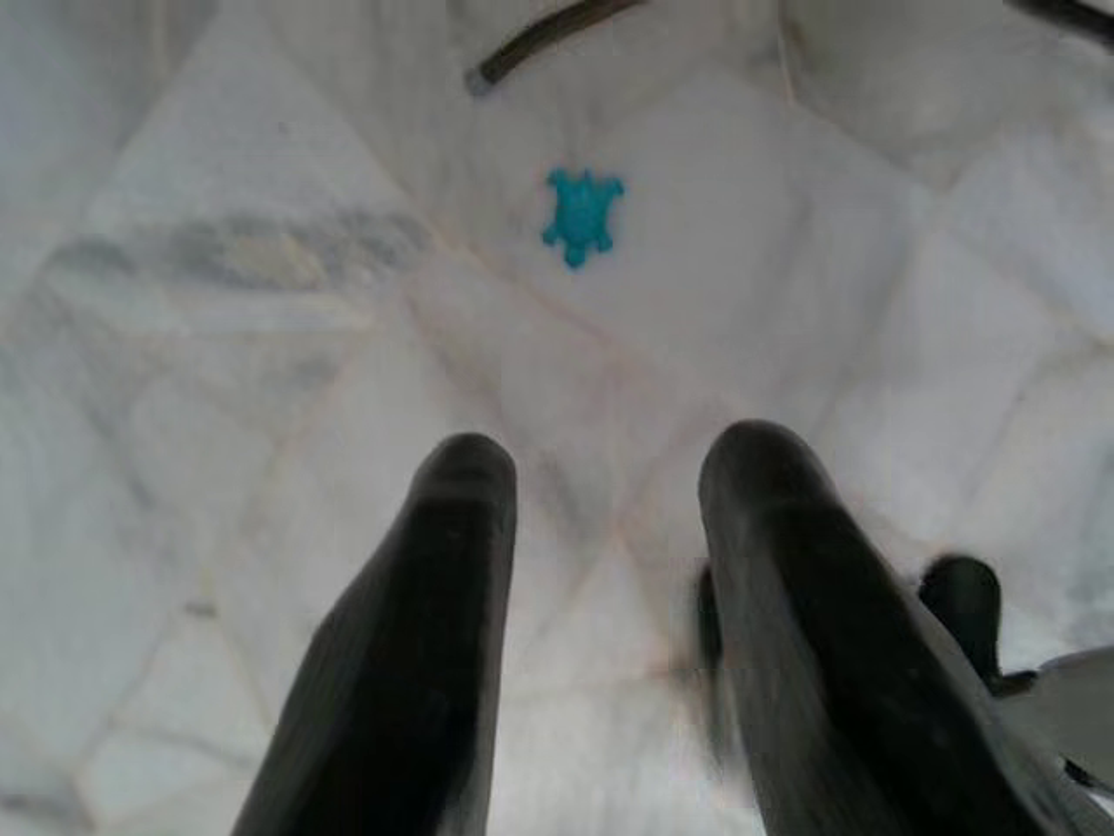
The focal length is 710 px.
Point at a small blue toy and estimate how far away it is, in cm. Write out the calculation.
Location: (585, 199)
Edges: (578, 267), (587, 172)
Size in pixels = √((587 − 578)² + (267 − 172)²) = 95 px
Real size ≈ 9.0 cm
Depth = focal length × real size / size in pixels = 710 × 9.0 / 95 = 67.3 cm
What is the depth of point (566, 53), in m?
0.68
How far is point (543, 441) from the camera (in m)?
0.66
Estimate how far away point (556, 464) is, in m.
0.66
